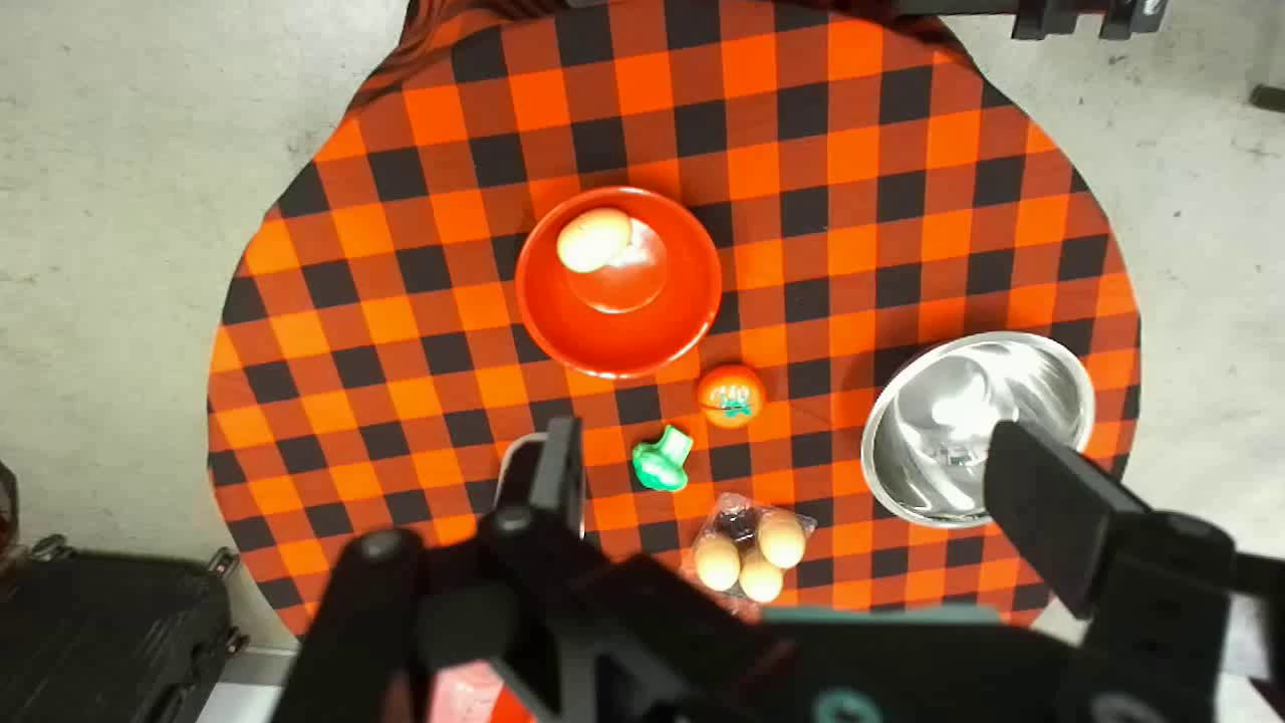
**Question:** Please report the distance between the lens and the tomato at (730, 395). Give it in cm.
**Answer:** approximately 65.5 cm

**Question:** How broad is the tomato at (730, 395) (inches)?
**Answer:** approximately 2.4 in

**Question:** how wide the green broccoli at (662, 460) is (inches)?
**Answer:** approximately 2.0 in

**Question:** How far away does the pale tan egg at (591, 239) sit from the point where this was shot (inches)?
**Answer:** approximately 22.8 in

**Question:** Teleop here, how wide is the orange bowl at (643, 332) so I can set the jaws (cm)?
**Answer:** approximately 16.5 cm

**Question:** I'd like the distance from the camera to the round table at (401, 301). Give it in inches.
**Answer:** approximately 25.5 in

